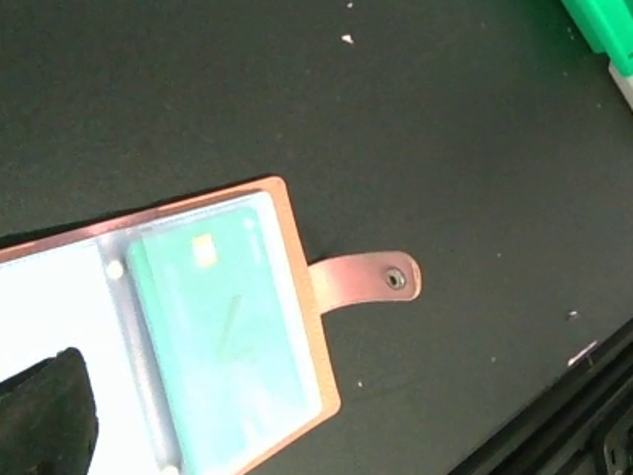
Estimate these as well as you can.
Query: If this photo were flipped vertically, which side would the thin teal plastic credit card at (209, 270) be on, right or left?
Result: left
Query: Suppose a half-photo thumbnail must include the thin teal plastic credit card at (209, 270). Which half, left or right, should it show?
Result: left
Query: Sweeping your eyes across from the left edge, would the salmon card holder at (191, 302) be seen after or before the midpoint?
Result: before
